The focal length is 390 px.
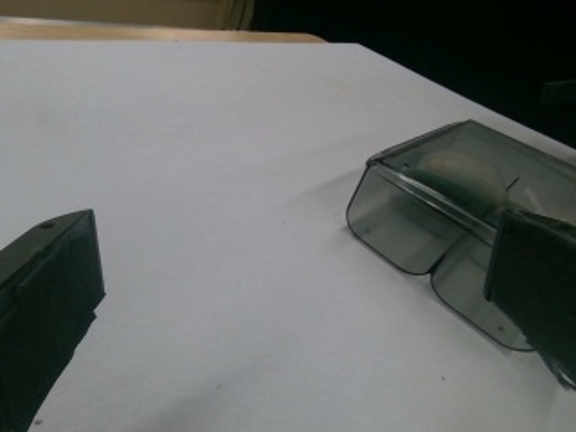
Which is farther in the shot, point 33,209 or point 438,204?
point 438,204

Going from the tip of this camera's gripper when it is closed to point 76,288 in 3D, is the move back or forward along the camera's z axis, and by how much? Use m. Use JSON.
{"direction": "back", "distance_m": 0.038}

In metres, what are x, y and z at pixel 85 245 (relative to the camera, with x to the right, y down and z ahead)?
(-0.042, 0.006, 0.077)

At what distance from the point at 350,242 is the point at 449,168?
0.283ft

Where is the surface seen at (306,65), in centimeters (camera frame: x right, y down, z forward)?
(2.4, -20.2, 52.9)

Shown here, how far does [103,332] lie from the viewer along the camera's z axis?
143mm

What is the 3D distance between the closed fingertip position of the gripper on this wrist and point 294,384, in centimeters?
7.7

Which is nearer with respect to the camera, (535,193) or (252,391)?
(252,391)

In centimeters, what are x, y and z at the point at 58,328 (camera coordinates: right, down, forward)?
(-4.2, 2.1, 6.7)

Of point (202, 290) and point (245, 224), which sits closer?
point (202, 290)

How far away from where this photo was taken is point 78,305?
74mm

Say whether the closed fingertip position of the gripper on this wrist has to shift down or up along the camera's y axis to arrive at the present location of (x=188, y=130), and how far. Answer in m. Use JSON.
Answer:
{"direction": "up", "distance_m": 0.066}

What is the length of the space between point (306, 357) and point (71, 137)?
19.3cm

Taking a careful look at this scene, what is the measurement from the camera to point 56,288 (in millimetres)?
67

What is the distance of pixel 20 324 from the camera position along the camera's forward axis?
2.25 inches

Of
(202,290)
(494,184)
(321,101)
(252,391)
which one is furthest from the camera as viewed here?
(321,101)

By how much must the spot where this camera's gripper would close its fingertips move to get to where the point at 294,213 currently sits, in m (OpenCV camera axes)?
(0.004, -0.004, 0.137)

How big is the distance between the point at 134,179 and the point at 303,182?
0.384ft

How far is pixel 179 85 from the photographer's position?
349 mm

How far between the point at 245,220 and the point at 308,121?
0.181 m

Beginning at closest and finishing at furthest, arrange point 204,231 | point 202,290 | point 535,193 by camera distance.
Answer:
point 202,290 → point 204,231 → point 535,193

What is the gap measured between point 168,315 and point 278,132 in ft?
0.702

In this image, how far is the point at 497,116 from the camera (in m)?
0.625

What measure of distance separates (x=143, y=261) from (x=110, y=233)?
0.079 ft

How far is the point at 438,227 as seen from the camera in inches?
8.45

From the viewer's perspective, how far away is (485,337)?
0.214 m

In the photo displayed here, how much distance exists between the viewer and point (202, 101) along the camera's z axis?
0.336 metres
